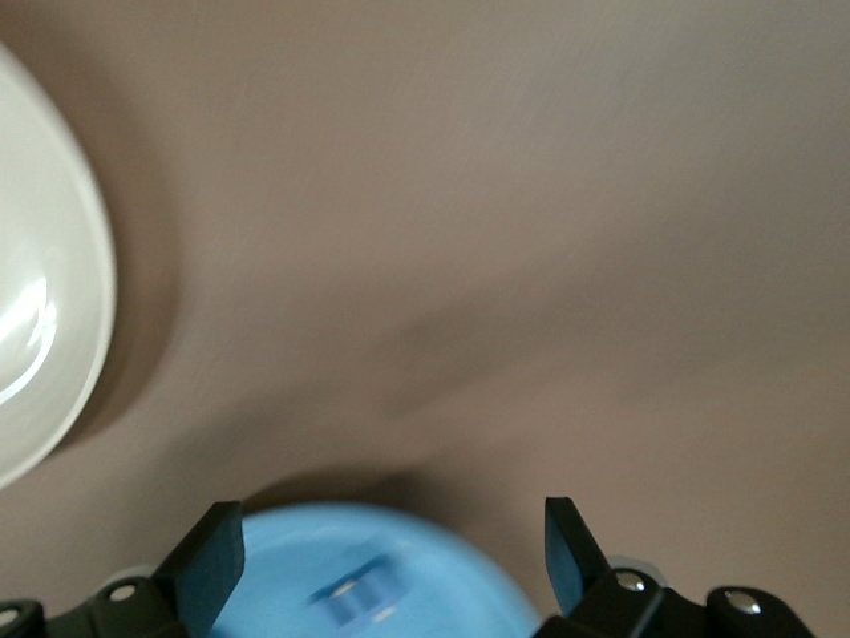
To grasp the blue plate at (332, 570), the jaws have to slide left.
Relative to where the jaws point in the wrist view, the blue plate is 0.06 meters down.
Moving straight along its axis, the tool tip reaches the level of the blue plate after 0.06 meters.
